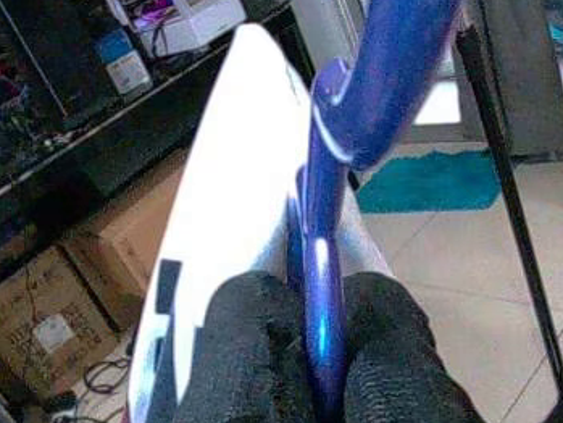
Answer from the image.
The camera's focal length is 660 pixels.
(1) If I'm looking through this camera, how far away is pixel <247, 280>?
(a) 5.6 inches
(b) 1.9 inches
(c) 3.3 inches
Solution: (c) 3.3 inches
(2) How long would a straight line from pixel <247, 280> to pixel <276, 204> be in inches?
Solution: 0.9 inches.
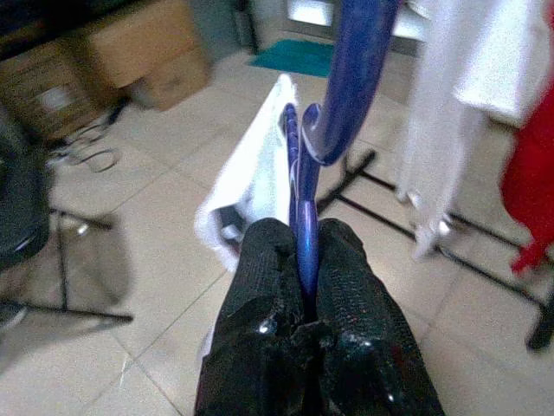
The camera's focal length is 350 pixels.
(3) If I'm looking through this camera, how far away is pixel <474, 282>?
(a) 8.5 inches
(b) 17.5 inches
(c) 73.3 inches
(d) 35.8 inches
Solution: (d) 35.8 inches
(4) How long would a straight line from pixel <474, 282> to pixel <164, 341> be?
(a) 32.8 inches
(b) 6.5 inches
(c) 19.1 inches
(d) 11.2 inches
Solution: (a) 32.8 inches
